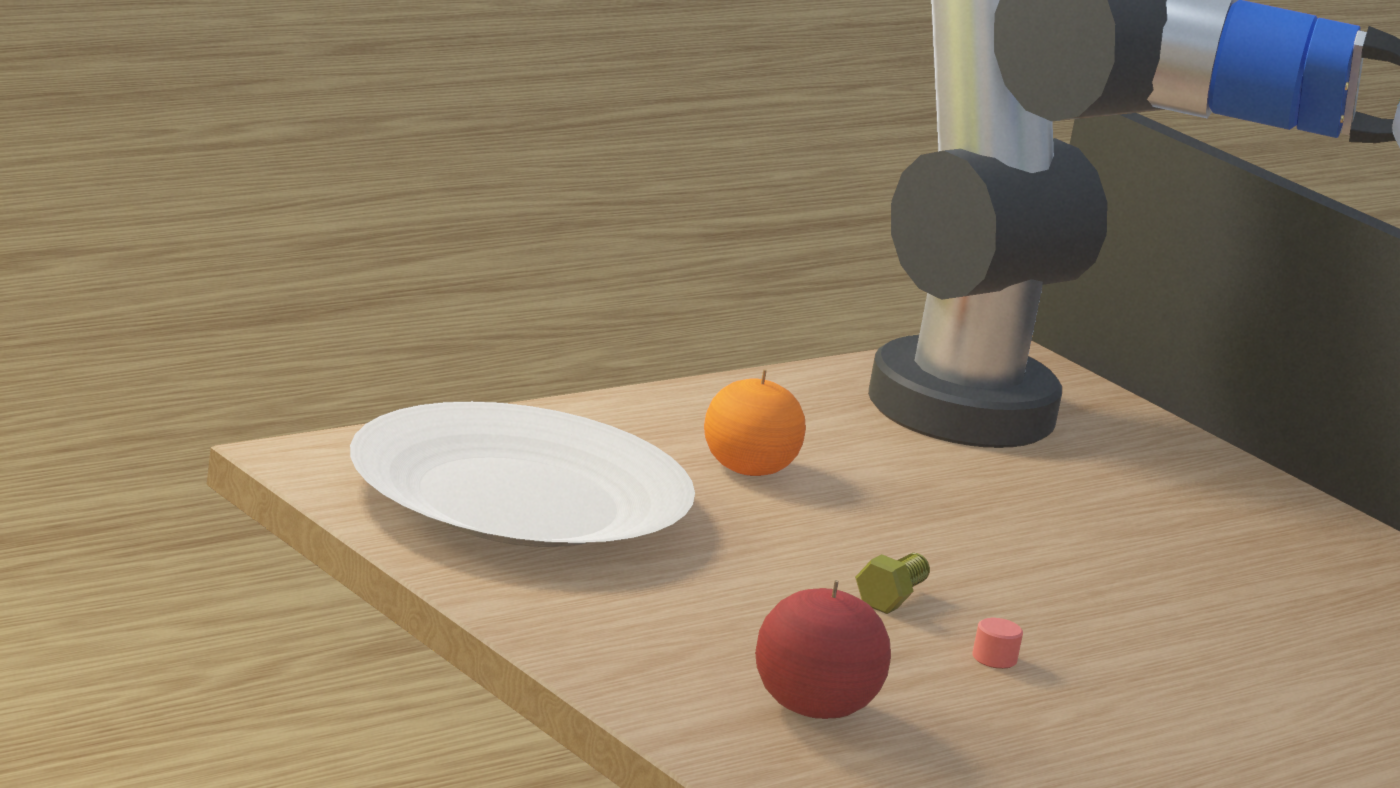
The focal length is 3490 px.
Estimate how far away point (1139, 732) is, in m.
2.08
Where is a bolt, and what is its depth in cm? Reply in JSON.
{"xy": [891, 580], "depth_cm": 217.3}
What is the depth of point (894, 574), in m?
2.17
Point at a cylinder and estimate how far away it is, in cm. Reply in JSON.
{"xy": [997, 643], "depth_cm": 212.6}
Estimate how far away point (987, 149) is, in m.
2.44
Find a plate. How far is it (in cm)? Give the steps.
Pixel: (522, 473)
Endpoints: (350, 445), (691, 504)
Span in the image = √((691 − 350)² + (504 − 445)²) = 346 px
Actual span ≈ 22.2 cm
Depth = focal length × actual span / span in the image = 3490 × 22.2 / 346 = 223.9 cm
